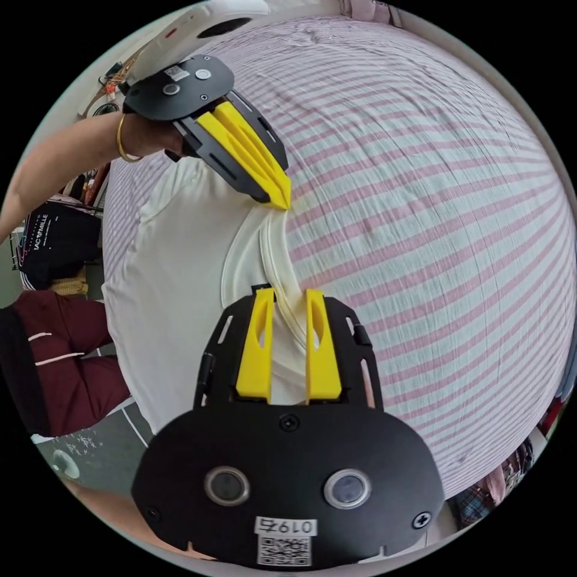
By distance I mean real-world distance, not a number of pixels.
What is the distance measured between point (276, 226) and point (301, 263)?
56 millimetres

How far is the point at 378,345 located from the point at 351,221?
0.146 meters

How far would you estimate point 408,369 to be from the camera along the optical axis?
0.164 metres

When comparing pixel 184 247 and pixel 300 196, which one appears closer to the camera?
pixel 300 196

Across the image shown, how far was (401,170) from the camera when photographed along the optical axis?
0.481 feet

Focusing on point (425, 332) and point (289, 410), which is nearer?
point (289, 410)

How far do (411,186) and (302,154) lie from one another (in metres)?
0.145

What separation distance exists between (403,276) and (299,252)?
12.2 cm

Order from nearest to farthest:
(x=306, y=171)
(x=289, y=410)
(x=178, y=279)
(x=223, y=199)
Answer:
(x=289, y=410), (x=306, y=171), (x=223, y=199), (x=178, y=279)

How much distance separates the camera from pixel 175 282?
24.6 cm

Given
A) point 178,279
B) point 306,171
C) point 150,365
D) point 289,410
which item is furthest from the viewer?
point 150,365

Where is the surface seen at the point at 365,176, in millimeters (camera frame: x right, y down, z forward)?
(89, -138, 161)

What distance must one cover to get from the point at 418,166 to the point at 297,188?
0.162 m

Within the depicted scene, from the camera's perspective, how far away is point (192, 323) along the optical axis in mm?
241

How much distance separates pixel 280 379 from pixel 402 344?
158 millimetres

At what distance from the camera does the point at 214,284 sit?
22.2 cm

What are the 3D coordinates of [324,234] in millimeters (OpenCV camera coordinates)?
(38, -66, 181)

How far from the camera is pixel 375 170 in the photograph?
15.6 cm

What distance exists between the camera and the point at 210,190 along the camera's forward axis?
0.219 m

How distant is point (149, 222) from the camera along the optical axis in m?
0.272

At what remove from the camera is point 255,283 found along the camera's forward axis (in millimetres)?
202

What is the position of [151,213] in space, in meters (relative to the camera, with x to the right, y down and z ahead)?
(-0.311, -0.176, 0.272)
